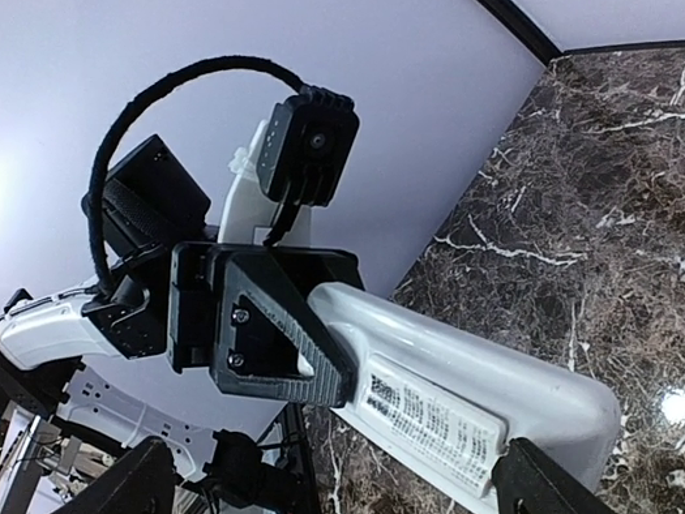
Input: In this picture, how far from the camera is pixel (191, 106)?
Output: Pixel (191, 106) sits about 58.6 cm away.
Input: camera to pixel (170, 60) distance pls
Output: Depth: 56.1 cm.
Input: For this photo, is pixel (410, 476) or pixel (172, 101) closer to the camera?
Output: Pixel (410, 476) is nearer the lens.
